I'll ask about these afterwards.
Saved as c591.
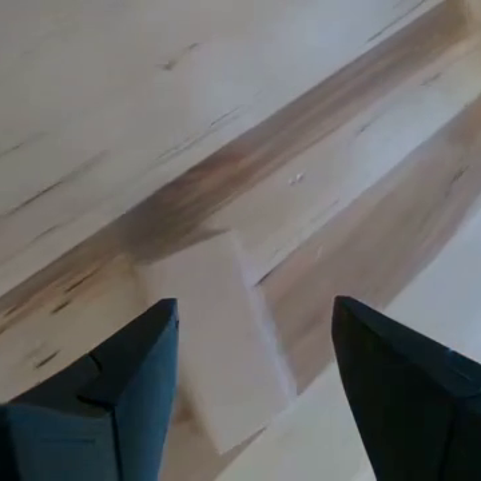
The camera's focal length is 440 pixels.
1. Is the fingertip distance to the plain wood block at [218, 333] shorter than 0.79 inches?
No.
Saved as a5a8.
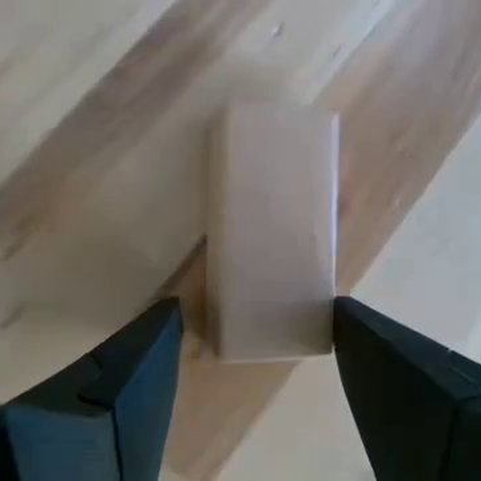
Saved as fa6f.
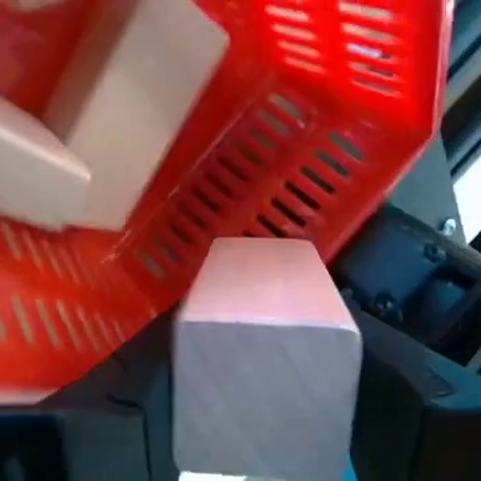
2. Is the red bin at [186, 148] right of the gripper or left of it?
Pretty sure it's left.
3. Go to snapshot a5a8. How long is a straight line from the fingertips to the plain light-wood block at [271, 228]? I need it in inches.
approx 0.9 inches
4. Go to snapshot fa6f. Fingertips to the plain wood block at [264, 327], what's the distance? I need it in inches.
Approximately 1.4 inches.
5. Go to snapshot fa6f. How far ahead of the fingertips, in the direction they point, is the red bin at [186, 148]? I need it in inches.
Roughly 2.3 inches ahead of the tips.
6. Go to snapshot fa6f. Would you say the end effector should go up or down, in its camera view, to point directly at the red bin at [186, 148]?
In the picture, up.
